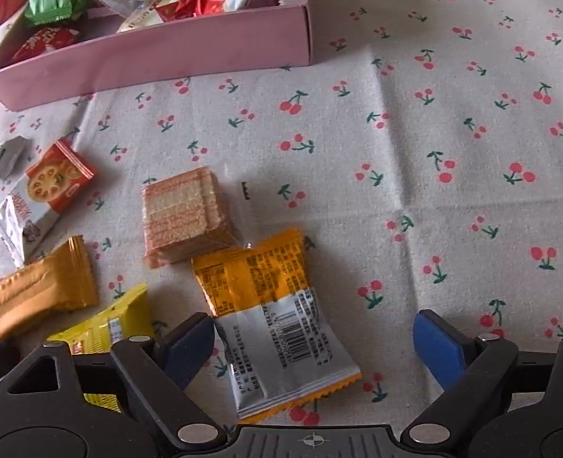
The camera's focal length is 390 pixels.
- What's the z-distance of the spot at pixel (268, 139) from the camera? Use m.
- The spot at pixel (268, 139) sits about 0.202 m away.
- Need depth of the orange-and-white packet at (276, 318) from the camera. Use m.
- Close to 0.152 m.
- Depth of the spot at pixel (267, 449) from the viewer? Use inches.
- That's 2.1 in.
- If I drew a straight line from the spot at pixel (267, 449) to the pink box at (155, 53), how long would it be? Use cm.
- It's about 22.3 cm.
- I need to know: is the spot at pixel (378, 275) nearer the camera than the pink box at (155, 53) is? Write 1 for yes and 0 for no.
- 1
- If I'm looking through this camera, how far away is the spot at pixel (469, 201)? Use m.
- Somewhere near 0.168 m.
